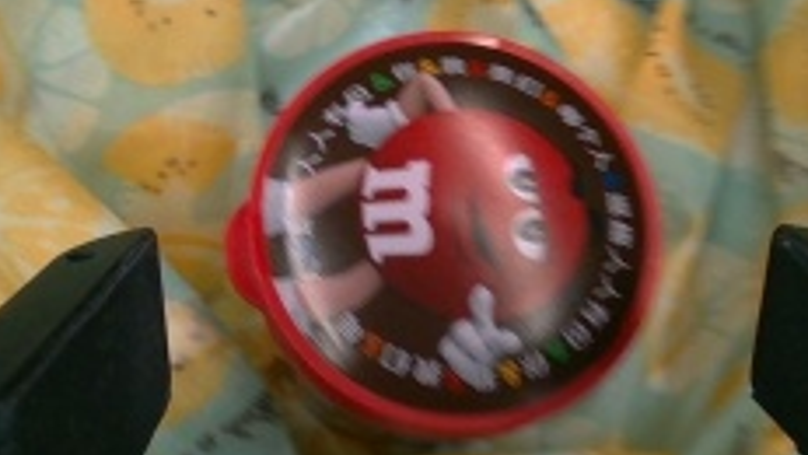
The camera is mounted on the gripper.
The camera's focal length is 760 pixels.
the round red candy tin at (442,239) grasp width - 0.06 m
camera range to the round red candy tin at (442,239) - 0.12 m
